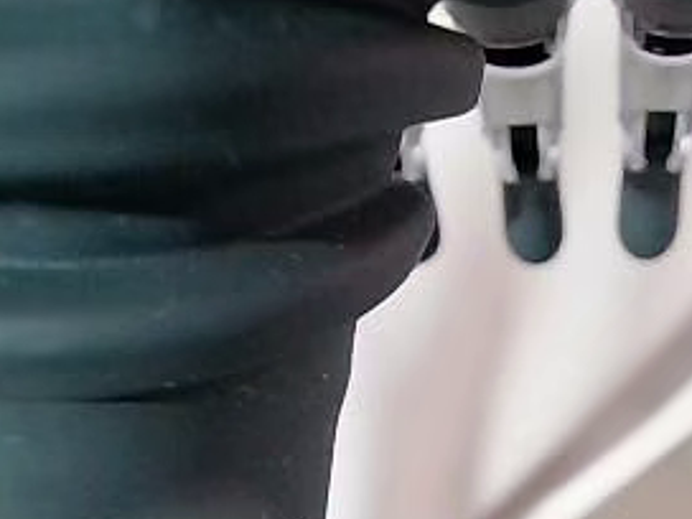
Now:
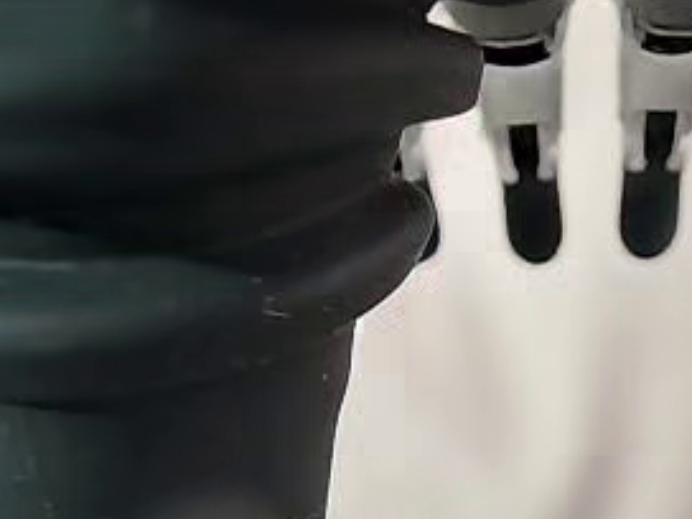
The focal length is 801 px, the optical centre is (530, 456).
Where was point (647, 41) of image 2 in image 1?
on the gripper
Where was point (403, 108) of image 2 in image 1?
on the gripper
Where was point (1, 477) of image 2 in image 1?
on the gripper
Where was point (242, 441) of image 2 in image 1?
on the gripper
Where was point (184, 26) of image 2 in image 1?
on the gripper
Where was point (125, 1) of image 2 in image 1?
on the gripper
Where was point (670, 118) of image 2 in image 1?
on the gripper
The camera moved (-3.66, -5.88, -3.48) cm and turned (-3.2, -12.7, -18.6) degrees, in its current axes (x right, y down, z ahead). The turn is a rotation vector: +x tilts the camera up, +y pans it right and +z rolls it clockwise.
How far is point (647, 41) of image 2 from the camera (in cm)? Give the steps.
Match in image 1: it moves with the camera, so can't triangulate
Estimated depth ≈ 13.2 cm
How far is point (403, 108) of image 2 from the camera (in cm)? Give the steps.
Match in image 1: it moves with the camera, so can't triangulate
Estimated depth ≈ 6.1 cm
